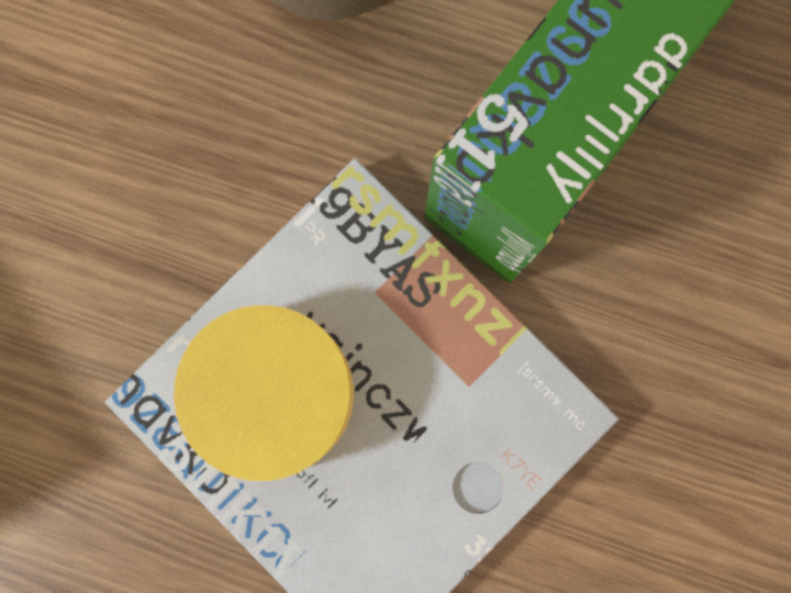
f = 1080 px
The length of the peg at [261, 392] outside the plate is 0.033 m.
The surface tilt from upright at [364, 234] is 90 degrees.
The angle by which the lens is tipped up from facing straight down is 6 degrees.
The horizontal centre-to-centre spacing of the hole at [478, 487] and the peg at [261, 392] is 0.072 m.
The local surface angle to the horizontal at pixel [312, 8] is 86 degrees.
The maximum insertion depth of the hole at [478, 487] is 0.004 m.
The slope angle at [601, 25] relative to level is 0 degrees.
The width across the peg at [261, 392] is 0.052 m.
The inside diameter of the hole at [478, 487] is 0.017 m.
